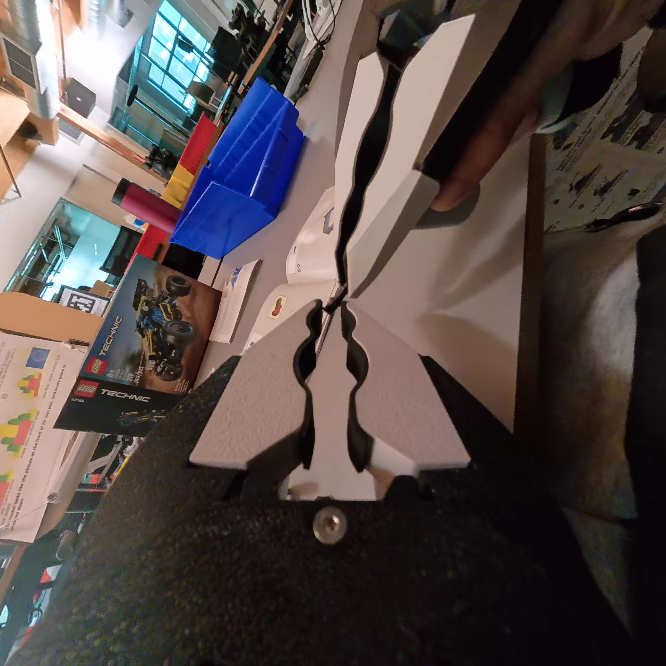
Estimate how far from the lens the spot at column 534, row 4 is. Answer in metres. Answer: 0.072 m or so.
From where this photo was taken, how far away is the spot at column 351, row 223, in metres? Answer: Its depth is about 0.137 m.
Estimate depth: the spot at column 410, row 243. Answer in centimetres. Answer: The camera is 20.9 cm from the spot at column 410, row 243.
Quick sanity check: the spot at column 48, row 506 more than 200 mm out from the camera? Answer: Yes
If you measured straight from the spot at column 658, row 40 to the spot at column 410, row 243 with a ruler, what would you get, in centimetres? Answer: Straight line: 18.5 cm.
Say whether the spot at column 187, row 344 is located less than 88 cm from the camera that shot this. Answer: Yes
